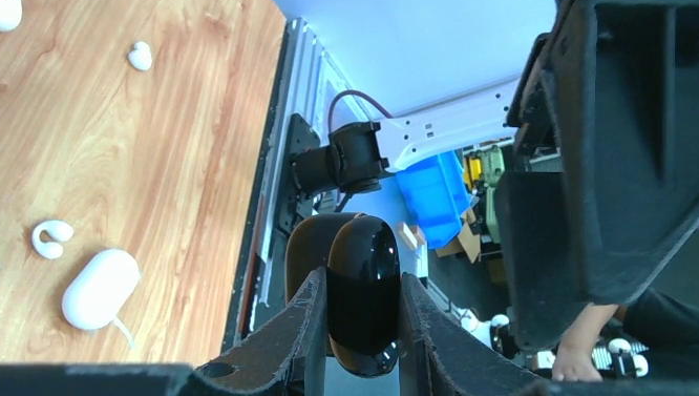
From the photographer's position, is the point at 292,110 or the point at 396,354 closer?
the point at 396,354

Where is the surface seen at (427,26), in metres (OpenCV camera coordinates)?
(0.139, -0.301, 0.810)

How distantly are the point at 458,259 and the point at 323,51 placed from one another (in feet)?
12.104

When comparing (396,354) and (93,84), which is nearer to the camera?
(396,354)

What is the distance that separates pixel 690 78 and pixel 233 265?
0.460m

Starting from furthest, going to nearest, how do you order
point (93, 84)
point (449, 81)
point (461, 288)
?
point (461, 288)
point (449, 81)
point (93, 84)

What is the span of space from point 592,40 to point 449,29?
2.465ft

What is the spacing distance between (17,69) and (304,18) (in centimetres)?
53.7

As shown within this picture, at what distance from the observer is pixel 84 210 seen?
0.372 metres

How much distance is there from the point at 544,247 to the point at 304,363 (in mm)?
130

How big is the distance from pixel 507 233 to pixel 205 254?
14.41 inches

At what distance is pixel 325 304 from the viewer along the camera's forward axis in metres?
0.118

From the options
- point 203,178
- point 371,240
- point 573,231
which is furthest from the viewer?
point 203,178

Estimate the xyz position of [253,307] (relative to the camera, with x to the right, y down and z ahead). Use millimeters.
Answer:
(-110, 126, 522)

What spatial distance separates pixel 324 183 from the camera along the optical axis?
0.623 m

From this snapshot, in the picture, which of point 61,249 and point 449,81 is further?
point 449,81

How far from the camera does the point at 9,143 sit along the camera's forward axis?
0.336m

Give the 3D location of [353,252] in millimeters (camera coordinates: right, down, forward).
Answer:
(1, 16, 135)

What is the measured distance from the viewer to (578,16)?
0.119 metres

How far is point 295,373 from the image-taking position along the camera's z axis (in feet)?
0.236

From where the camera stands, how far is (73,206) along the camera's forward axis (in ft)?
1.196

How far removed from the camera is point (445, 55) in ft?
2.809

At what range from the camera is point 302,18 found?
81.5 centimetres
